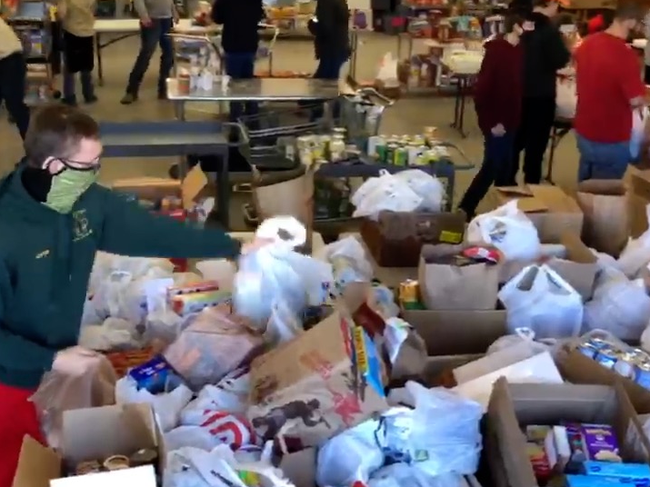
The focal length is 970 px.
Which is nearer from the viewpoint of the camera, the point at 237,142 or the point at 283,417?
the point at 283,417

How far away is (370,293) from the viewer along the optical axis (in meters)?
2.64

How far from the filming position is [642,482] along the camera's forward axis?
201cm

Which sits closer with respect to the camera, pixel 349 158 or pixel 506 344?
pixel 506 344

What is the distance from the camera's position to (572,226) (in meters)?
3.55

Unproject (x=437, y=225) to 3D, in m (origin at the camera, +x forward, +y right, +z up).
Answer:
(3.57, 0.41, 0.06)

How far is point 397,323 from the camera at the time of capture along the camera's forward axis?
2.51 metres

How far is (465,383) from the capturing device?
7.99 feet

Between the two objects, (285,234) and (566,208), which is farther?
(566,208)

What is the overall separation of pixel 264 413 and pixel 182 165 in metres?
3.75

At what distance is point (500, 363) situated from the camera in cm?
248

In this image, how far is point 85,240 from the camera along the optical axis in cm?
243

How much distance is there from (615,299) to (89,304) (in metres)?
1.61

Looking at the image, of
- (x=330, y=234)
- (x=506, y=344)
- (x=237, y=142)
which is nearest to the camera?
(x=506, y=344)

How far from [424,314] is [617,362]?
0.55 m

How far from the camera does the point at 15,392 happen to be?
2375 mm

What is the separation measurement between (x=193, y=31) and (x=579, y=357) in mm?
7056

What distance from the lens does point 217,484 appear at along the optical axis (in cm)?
180

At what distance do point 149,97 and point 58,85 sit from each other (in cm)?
93

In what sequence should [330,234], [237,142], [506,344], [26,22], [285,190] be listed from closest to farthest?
[506,344]
[285,190]
[330,234]
[237,142]
[26,22]

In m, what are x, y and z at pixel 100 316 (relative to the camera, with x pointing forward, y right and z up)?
(2.97, -0.69, -0.22)

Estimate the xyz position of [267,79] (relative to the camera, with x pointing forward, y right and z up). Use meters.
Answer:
(6.66, -0.39, 1.12)

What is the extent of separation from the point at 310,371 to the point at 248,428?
18 centimetres
